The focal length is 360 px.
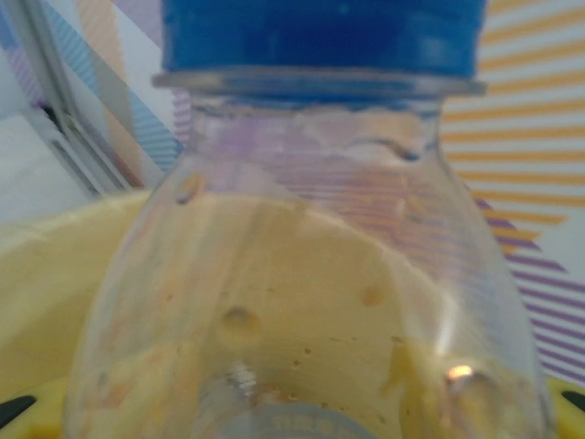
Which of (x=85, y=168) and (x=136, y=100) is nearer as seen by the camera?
(x=136, y=100)

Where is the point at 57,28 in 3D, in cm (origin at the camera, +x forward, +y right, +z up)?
(44.8, -29.1, 24.1)

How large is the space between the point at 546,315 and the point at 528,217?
5.1cm

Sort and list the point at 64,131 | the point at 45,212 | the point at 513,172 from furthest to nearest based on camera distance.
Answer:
the point at 64,131 > the point at 45,212 > the point at 513,172

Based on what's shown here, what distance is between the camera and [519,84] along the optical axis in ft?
0.41

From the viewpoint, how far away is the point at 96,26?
36.1cm

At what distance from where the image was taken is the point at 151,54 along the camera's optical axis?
1.010 feet

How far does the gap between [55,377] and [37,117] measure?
47.5cm

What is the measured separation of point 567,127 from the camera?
12.1 centimetres

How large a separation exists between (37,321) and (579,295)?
0.25 m

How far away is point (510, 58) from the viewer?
0.12 metres

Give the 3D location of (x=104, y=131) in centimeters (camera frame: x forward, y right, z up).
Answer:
(53.2, -27.4, 13.4)

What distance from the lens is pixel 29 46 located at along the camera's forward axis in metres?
0.47

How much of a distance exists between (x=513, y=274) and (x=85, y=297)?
21.5cm

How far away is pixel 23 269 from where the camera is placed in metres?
0.15

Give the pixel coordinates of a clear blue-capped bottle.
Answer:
[311,303]

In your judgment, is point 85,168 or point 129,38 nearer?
point 129,38

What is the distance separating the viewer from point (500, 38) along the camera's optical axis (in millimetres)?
122
